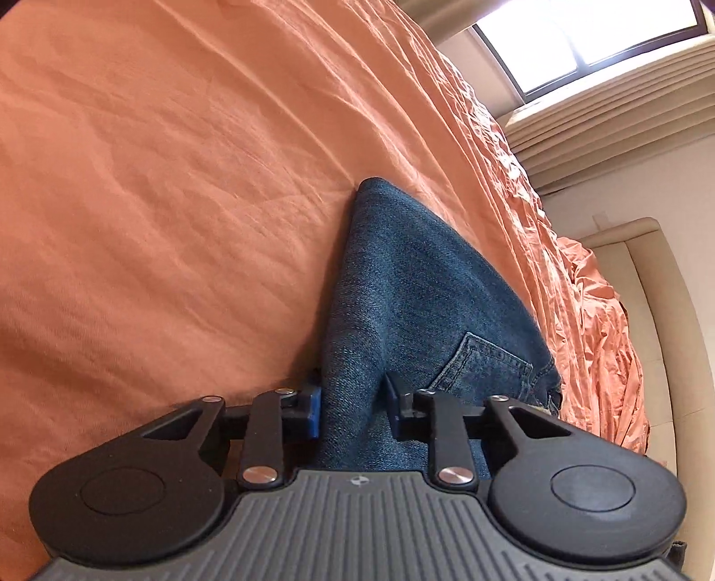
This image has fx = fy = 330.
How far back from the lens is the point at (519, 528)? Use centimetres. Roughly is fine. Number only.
4
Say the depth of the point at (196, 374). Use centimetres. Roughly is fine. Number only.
10
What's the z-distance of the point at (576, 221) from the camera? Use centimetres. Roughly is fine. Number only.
169
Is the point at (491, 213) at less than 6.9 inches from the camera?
no
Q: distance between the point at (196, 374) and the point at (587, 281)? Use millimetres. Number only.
1371
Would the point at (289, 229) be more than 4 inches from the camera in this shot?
yes
